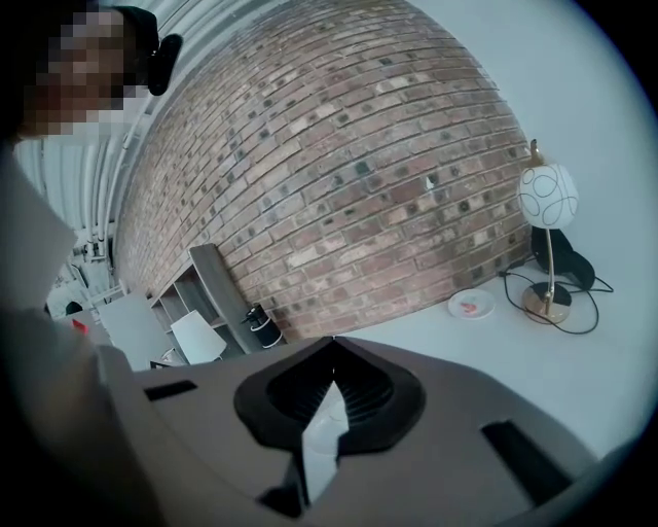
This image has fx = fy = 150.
When the spot at 392,322 and the spot at 242,292 are compared by distance to the camera, the closer is the spot at 392,322.
Looking through the camera, the spot at 337,291 is about 0.549 metres away.
The 3D distance between the spot at 392,322 and the spot at 288,197 comes to 0.572 metres.
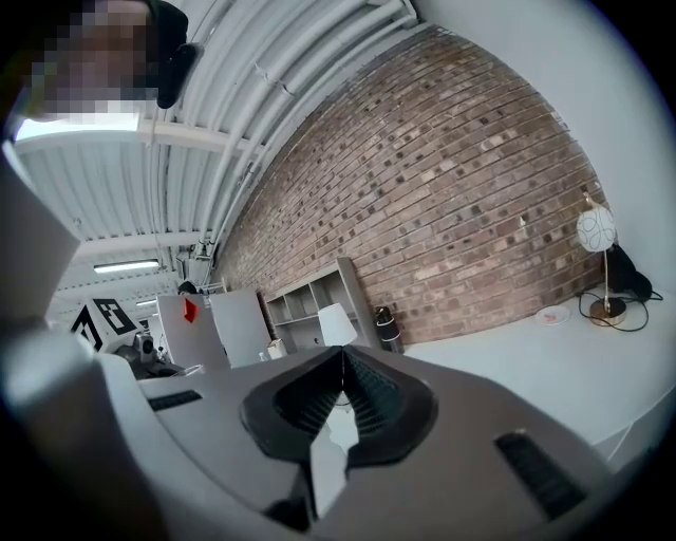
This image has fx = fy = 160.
When the spot at 222,203 and the spot at 305,339 are compared by distance to the camera, the closer is the spot at 305,339.
Looking through the camera, the spot at 327,202 is about 0.987 metres away.
The 3D distance between the spot at 305,339 and the spot at 326,283 comes to 0.601 metres.
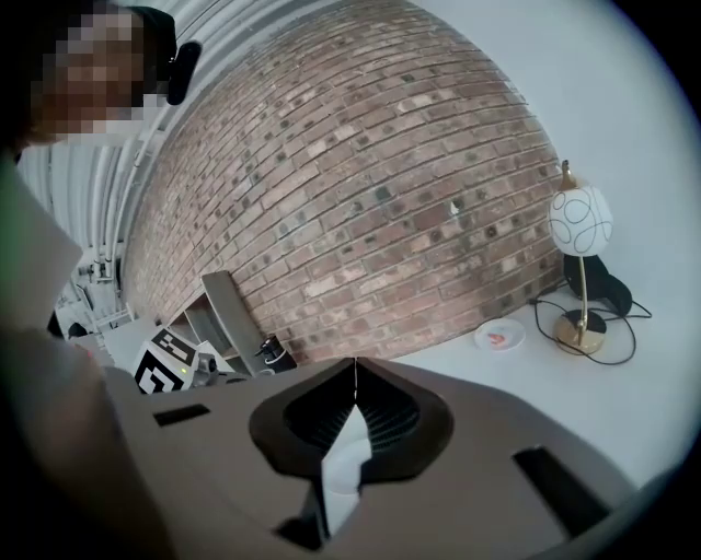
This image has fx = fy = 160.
Looking through the camera, the spot at 332,129 is about 0.424 metres away.
The 3D distance between the spot at 246,290 and the spot at 397,307 comes to 0.586 metres.
